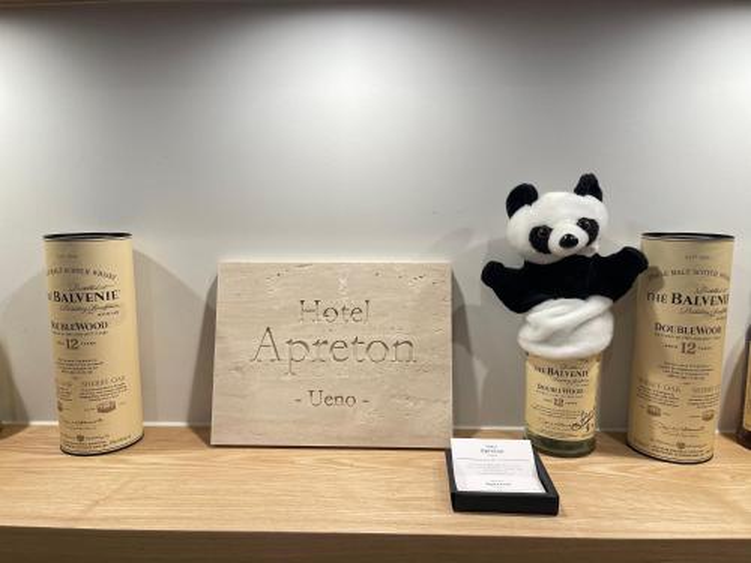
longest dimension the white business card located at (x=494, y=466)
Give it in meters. Approx. 0.091m.
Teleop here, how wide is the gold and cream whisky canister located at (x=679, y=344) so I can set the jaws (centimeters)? Approx. 9.6cm.
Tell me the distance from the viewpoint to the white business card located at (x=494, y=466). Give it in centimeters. Approx. 79.6cm.
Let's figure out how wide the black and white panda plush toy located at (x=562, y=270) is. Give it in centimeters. Approx. 18.1cm.
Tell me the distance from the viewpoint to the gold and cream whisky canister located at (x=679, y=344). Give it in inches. Approx. 32.1in.
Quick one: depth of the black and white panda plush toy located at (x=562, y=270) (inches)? Approx. 32.5in.
